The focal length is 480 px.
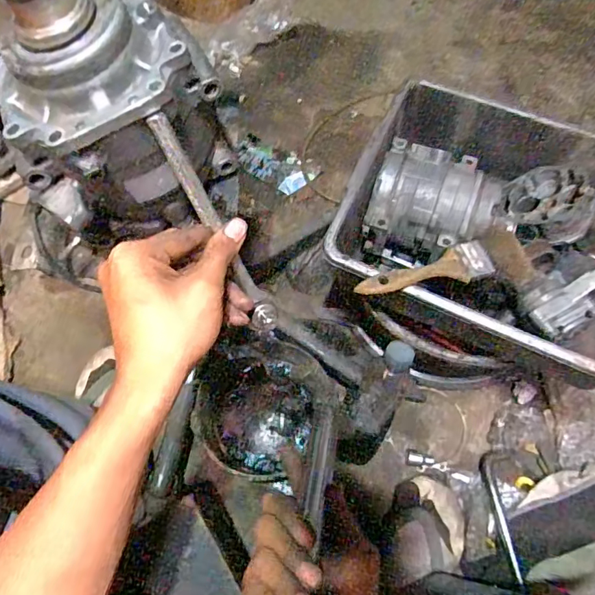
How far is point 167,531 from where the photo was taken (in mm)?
510

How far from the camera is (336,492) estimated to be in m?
0.689

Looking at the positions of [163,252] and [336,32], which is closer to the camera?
[163,252]

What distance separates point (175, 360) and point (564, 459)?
635 mm

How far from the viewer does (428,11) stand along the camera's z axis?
1.019 meters

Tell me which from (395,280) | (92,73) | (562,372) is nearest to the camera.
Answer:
(92,73)

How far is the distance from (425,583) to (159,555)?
1.036ft

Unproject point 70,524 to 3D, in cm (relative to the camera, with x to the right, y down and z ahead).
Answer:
(-12.9, 13.0, 27.6)

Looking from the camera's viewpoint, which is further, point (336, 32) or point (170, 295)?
point (336, 32)

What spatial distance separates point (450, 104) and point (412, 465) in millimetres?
509

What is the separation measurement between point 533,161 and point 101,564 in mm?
632

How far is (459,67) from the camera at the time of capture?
3.216ft

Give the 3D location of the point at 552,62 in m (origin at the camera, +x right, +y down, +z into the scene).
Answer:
(0.518, -0.477, 0.982)

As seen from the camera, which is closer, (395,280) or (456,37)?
(395,280)

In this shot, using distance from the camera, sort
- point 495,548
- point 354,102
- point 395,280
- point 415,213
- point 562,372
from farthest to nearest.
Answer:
point 354,102 > point 562,372 > point 495,548 > point 415,213 > point 395,280

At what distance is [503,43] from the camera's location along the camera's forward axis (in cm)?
99.9

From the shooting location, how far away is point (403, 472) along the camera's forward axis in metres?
0.707

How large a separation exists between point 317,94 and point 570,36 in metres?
0.535

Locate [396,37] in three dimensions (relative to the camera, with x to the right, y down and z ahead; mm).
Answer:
(207, -544, 1012)

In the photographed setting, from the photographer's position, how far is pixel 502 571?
63.3 centimetres

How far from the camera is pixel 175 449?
26.30 inches

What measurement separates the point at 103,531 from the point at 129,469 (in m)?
0.037

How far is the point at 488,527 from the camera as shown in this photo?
665 mm
